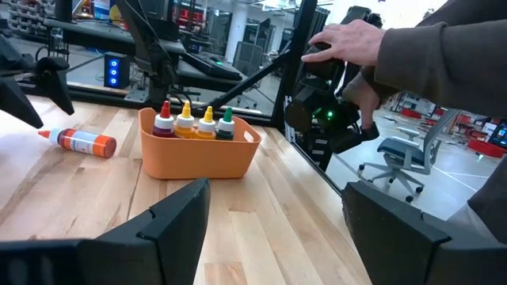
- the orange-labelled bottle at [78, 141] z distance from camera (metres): 0.426
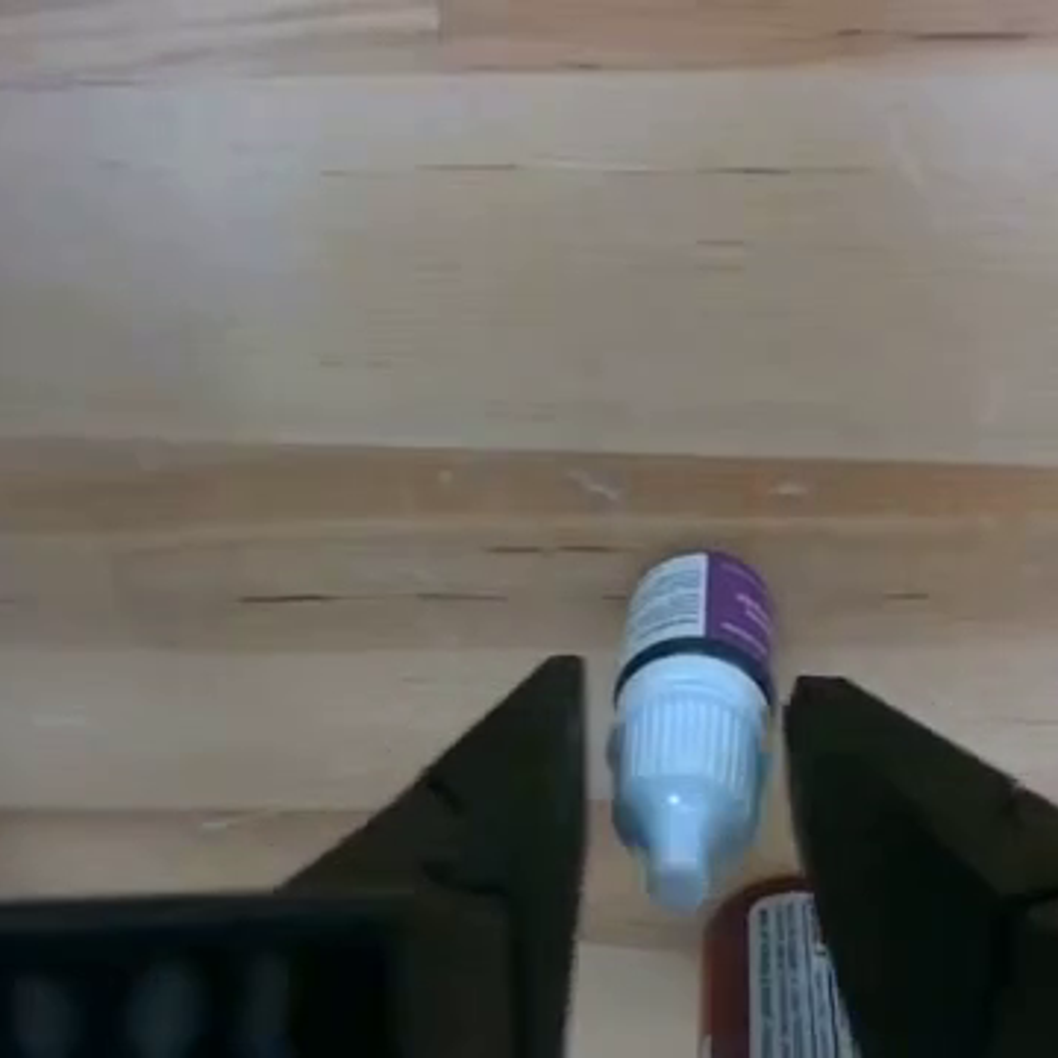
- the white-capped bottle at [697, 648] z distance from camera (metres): 0.106
